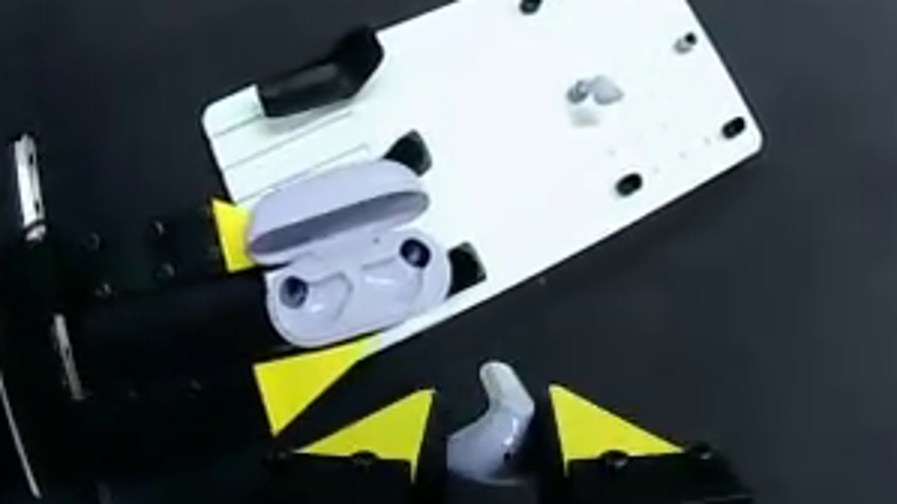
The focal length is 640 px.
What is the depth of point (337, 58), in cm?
31.5
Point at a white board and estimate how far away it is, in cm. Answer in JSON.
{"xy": [532, 166], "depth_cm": 34.6}
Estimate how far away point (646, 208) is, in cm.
35.3
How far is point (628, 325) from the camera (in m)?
0.339
